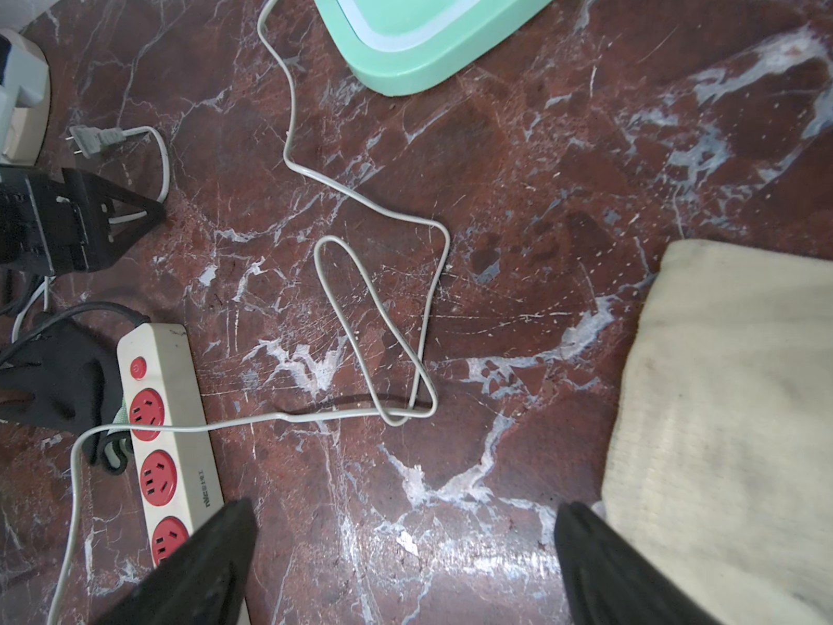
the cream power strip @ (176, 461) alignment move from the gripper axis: 0.166 m to the left, 0.115 m down
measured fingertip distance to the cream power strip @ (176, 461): 0.235 m
